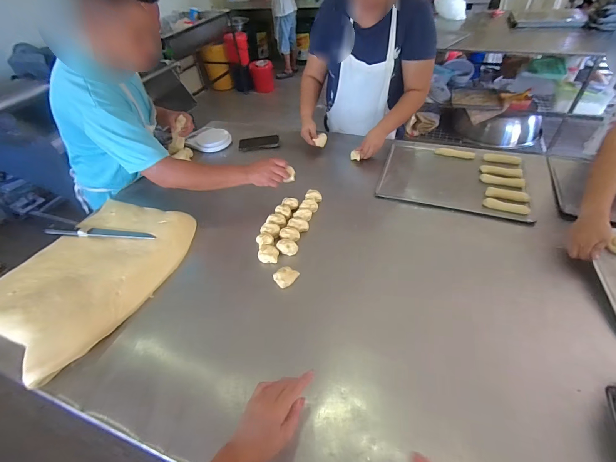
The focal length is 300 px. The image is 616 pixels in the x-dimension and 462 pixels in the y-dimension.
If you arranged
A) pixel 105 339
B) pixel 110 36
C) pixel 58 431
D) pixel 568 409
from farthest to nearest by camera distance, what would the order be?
1. pixel 58 431
2. pixel 110 36
3. pixel 105 339
4. pixel 568 409

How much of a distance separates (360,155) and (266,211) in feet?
1.356

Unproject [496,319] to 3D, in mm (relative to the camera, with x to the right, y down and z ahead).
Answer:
(414, 195, 650)

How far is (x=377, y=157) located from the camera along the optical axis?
43.66 inches

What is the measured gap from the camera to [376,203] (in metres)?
0.947

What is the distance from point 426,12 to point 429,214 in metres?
0.695

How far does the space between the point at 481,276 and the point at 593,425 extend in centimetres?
32.0

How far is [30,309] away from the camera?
651 millimetres

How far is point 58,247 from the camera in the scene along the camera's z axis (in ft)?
2.677

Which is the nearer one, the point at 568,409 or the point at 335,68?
the point at 568,409

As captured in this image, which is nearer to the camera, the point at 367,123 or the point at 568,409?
the point at 568,409

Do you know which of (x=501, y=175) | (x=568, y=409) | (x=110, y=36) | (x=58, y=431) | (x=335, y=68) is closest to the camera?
(x=568, y=409)

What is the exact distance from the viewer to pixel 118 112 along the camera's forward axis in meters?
0.814

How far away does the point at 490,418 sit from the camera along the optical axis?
0.537 m

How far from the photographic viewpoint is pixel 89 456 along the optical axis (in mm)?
1362

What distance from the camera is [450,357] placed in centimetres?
62.7

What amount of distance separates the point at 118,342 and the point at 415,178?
979 millimetres

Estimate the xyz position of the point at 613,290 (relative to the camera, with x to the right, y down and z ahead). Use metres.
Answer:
(0.672, 0.131, 0.648)

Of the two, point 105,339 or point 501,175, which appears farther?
point 501,175

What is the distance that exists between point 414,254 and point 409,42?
2.521ft

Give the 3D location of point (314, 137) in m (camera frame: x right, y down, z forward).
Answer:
(0.026, -0.368, 1.159)

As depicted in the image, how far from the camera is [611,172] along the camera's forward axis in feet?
2.521

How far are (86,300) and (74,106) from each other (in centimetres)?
49.7
